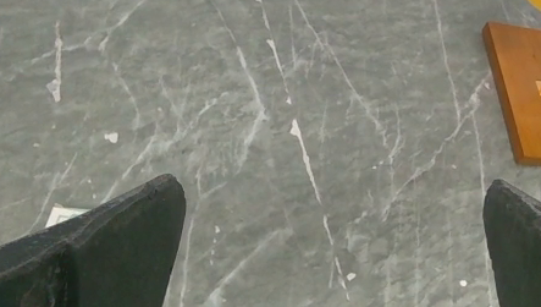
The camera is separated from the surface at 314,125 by 56.6 cm.
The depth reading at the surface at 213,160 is 52.9 cm.
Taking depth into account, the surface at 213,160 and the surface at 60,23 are 22.8 cm apart.
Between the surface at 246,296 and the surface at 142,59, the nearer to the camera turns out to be the surface at 246,296.
